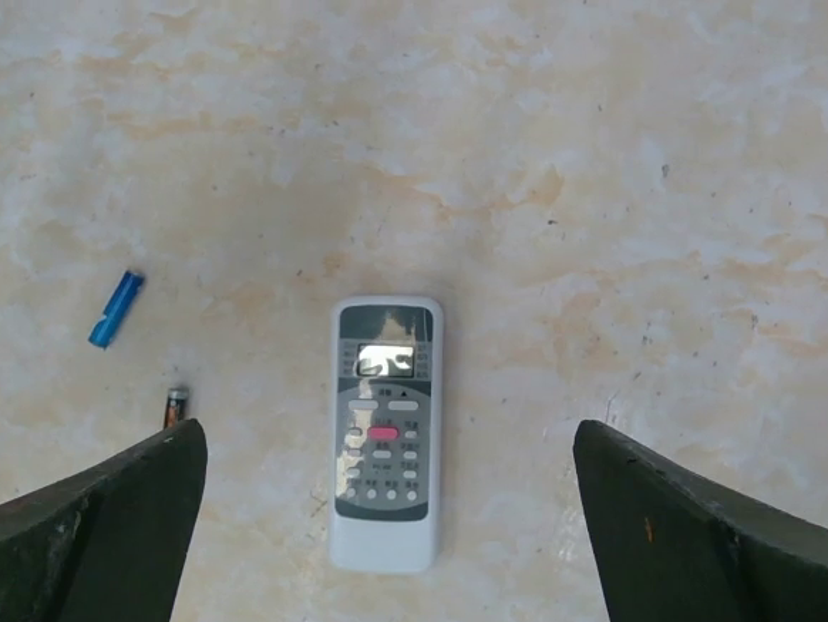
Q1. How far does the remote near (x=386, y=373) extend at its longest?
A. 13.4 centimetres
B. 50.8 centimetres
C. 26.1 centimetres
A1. A

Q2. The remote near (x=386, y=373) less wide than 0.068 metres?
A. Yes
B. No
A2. A

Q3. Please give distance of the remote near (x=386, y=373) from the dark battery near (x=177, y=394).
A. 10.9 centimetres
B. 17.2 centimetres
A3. A

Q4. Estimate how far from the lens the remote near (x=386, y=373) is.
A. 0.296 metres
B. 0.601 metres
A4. A

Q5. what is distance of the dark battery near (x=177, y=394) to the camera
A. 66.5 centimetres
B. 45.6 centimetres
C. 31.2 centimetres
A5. C

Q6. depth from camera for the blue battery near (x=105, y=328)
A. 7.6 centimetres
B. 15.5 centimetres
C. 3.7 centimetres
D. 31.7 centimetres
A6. D

